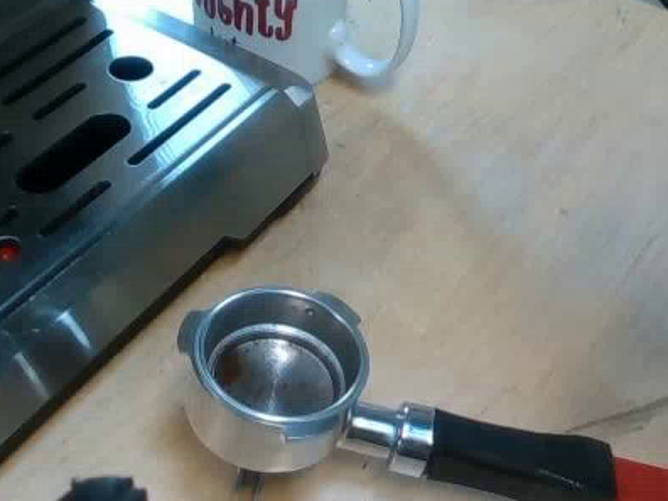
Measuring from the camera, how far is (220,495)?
14.72 inches

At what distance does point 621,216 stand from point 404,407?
193 millimetres

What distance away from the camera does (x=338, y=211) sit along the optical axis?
48.8cm

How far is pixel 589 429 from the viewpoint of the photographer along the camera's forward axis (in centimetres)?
40.5

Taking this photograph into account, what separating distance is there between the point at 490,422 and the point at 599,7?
1.106ft

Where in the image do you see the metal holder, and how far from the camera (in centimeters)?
[274,377], 35.7 centimeters

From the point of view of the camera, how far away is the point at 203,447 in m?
0.388

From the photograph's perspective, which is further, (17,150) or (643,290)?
(643,290)

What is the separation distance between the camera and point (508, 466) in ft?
1.164

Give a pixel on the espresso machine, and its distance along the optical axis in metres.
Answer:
(31, 188), 0.408 metres

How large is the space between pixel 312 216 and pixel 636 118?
7.87 inches

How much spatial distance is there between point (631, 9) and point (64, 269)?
16.48 inches

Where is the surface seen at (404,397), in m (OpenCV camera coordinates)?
(0.028, 0.060, 0.412)

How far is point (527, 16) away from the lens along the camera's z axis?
62.5 cm

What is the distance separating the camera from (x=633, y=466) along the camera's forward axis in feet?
1.215

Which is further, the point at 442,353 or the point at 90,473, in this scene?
the point at 442,353

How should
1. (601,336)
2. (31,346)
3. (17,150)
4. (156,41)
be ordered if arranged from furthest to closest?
(156,41) → (601,336) → (17,150) → (31,346)

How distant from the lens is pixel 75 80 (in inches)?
17.61

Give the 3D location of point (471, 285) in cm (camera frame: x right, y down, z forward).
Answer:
(6.2, 1.6, 45.9)
